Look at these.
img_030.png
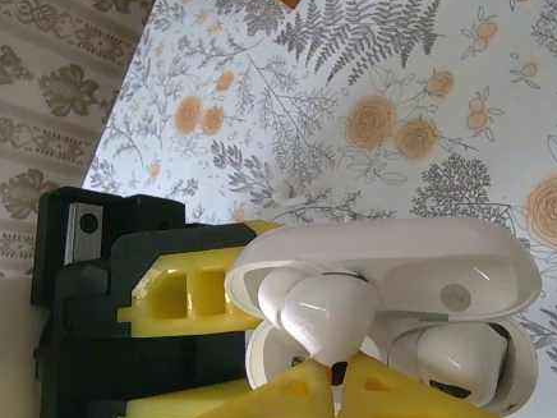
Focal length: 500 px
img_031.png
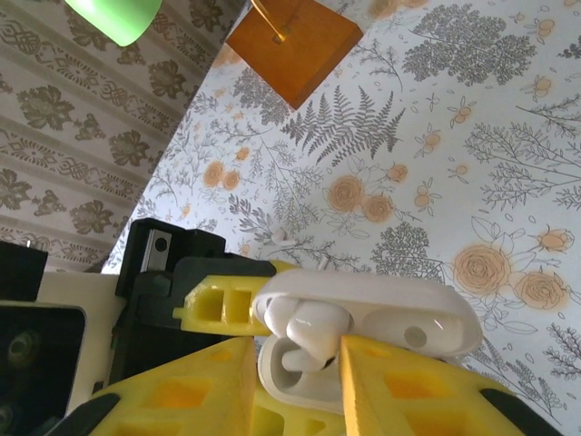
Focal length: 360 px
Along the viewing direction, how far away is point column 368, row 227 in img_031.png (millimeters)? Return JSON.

{"answer_mm": 347}

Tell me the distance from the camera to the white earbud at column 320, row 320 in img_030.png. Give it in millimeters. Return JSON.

{"answer_mm": 89}

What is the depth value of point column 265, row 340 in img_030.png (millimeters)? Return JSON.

{"answer_mm": 114}

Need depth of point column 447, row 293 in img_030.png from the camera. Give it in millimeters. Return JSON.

{"answer_mm": 97}

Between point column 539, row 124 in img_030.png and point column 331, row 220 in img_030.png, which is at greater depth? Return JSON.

{"answer": "point column 331, row 220 in img_030.png"}

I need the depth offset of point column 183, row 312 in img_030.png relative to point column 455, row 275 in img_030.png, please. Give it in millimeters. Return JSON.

{"answer_mm": 39}

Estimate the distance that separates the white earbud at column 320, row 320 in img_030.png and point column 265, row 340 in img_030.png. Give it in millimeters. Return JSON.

{"answer_mm": 29}

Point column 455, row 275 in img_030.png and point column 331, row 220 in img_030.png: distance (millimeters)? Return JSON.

{"answer_mm": 271}

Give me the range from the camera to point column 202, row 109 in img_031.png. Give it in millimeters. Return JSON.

{"answer_mm": 569}

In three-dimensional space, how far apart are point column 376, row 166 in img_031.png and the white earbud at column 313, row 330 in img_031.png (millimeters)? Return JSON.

{"answer_mm": 294}

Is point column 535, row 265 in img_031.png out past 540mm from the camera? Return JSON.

{"answer": false}

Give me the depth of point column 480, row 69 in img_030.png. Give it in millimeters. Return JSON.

{"answer_mm": 307}

